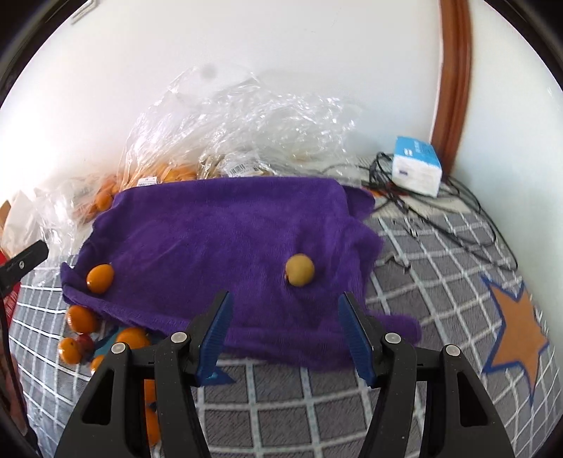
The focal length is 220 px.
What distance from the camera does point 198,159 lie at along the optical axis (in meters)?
0.340

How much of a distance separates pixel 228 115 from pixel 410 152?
31.5 centimetres

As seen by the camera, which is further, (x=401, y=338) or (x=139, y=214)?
(x=139, y=214)

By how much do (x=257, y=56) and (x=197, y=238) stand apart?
328 mm

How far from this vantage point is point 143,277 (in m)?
0.208

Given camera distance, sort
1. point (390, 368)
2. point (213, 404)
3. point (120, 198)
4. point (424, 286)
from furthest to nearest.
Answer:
point (120, 198)
point (424, 286)
point (213, 404)
point (390, 368)

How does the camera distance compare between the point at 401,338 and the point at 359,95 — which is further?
the point at 359,95

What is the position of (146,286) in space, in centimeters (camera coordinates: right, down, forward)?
(-15.3, 5.1, 20.0)

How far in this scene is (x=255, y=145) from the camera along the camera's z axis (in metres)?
0.323

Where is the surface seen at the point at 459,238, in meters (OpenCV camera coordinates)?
(0.248, -0.002, 0.238)

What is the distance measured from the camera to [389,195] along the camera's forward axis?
11.86 inches

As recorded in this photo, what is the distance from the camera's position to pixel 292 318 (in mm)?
174

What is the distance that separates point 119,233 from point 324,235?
0.944 feet

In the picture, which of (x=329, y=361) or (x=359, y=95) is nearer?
(x=329, y=361)

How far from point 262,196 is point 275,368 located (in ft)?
0.684

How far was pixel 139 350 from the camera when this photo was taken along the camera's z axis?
65 mm

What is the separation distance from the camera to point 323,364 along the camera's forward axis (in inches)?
5.58

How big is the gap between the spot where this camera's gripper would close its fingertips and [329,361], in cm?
6.2

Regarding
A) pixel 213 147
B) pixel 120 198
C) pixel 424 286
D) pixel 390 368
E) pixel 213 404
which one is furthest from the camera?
pixel 213 147

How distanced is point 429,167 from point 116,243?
1.601ft

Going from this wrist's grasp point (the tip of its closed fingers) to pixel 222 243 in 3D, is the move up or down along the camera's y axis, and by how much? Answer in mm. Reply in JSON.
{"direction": "up", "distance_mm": 32}

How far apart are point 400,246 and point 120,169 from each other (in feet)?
1.588

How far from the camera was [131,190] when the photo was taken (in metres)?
0.283

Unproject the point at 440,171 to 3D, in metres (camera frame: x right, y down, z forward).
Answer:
(0.248, -0.111, 0.271)

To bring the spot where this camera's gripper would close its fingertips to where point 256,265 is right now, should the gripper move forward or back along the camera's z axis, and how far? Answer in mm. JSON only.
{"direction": "forward", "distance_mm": 88}

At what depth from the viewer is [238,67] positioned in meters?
0.288

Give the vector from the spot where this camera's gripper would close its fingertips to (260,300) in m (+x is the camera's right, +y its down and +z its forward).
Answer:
(-0.023, 0.018, 0.059)
